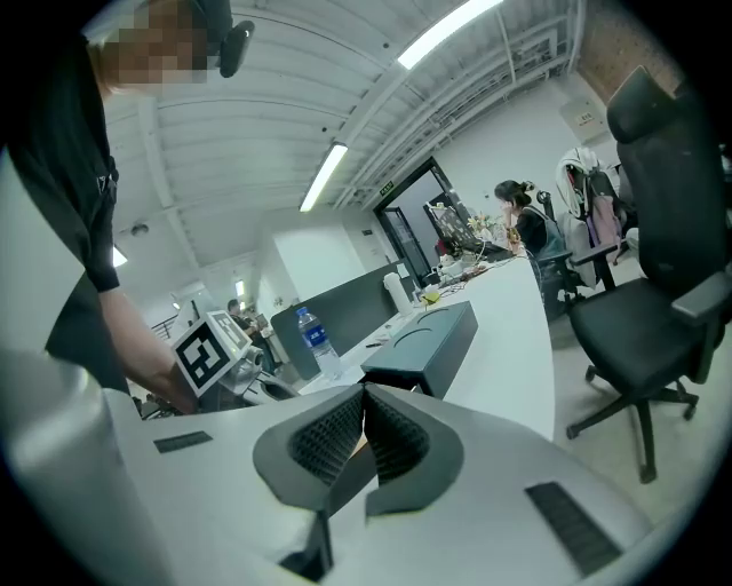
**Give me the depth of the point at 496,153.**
The point at 496,153 sits about 200.6cm away.

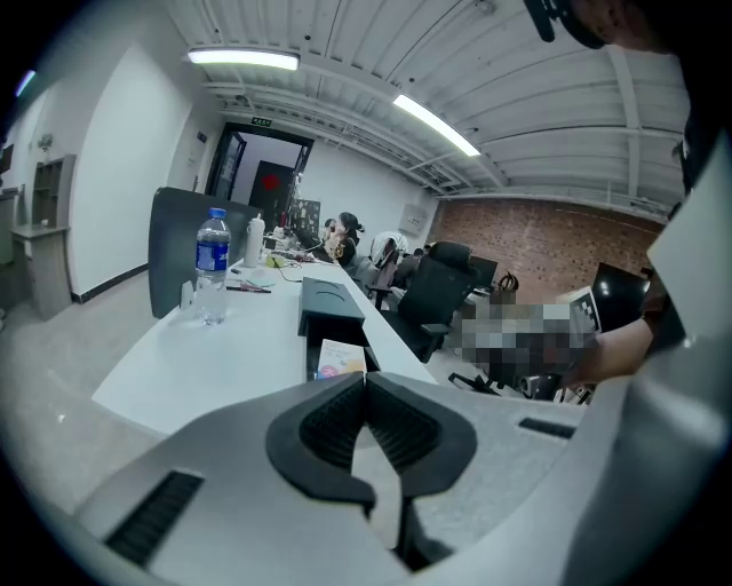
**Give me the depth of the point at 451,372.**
The point at 451,372 sits about 170.7cm away.

